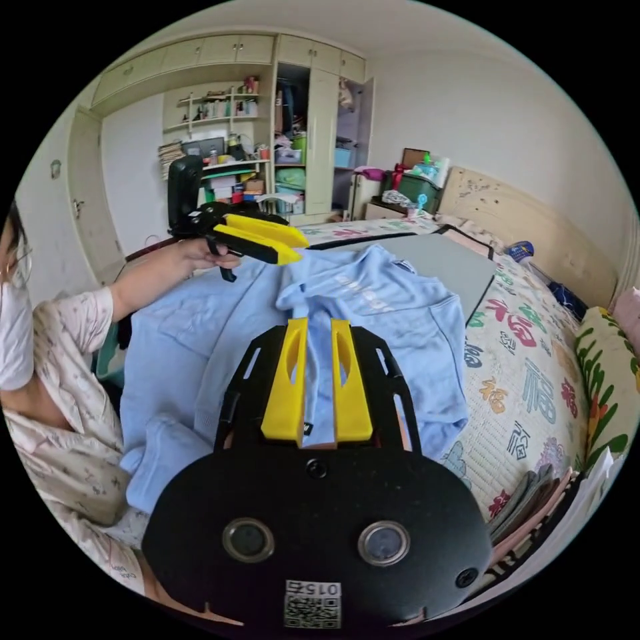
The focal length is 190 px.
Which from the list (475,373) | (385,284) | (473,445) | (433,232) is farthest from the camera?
(433,232)

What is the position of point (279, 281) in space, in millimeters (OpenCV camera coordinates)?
(-118, -125, 510)

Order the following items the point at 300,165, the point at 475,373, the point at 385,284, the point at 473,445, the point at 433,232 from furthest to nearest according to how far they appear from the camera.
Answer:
the point at 300,165 → the point at 433,232 → the point at 385,284 → the point at 475,373 → the point at 473,445

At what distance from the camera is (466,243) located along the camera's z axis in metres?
1.19

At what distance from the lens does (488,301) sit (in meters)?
0.56

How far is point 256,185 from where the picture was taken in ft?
7.26

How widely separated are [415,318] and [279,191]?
9.756ft

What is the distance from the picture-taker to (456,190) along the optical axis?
157.0 cm

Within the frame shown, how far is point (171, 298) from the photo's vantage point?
0.41 meters

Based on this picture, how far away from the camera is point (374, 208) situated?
2.00 m

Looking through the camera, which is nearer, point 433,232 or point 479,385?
point 479,385

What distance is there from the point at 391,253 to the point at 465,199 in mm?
1959

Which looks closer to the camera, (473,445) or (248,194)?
(473,445)

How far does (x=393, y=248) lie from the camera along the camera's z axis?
0.81m

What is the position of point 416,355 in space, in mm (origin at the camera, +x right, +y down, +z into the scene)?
(190, 59, 348)

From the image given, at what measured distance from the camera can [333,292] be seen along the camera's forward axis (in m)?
0.49

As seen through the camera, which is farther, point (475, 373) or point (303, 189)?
point (303, 189)

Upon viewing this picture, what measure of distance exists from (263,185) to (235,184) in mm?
471

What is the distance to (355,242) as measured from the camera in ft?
2.67

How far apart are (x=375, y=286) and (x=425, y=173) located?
7.401ft

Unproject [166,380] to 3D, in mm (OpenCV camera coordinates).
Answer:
(-286, 100, 271)

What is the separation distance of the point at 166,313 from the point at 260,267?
302 mm

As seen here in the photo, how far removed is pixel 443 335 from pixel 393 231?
3.263ft
